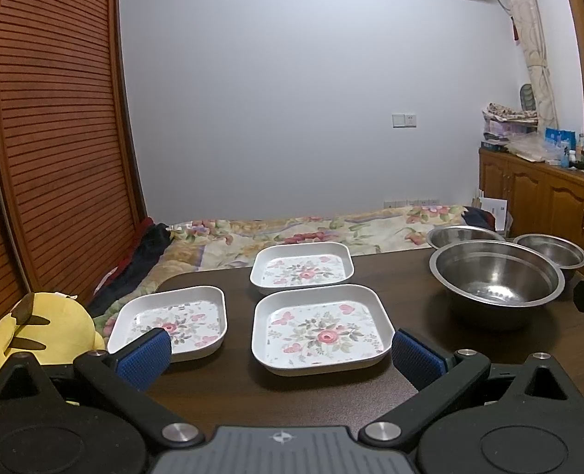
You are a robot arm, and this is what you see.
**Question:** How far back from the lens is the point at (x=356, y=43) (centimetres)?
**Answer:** Maybe 198.3 centimetres.

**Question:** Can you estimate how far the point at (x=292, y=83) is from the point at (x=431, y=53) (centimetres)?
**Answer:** Around 99.1 centimetres, point to point.

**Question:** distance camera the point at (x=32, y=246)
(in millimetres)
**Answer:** The camera is 718 millimetres from the point at (x=32, y=246).

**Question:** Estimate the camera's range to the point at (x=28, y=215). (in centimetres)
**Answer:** 71.1 centimetres.

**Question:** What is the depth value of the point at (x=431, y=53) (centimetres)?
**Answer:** 198.0 centimetres.

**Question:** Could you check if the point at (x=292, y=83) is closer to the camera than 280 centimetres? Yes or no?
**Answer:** Yes

